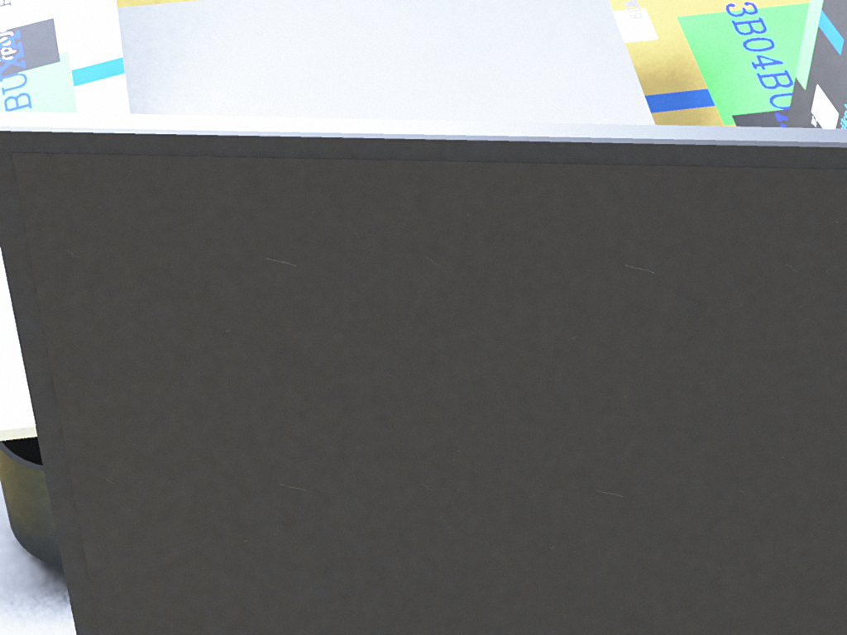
**Question:** Can you tell if point (246,203) is more than 1 m away from the camera? Return a boolean.
**Answer:** False

**Question:** For my depth test, please say which of point (559,603) and point (2,571) is the farther object. Answer in a sentence.
**Answer:** Of point (559,603) and point (2,571), the more distant from the viewpoint is point (2,571).

**Question:** Estimate the distance that separates point (559,603) and point (127,10). Report lengths in metres. Answer in a sentence.
**Answer:** In the real scene, point (559,603) and point (127,10) are separated by 0.476 m, point to point.

**Question:** Tell me the distance from the camera to point (127,10). Report lengths in metres. Answer in a sentence.
**Answer:** Relative to the camera, point (127,10) sits at a depth of 1.059 m.

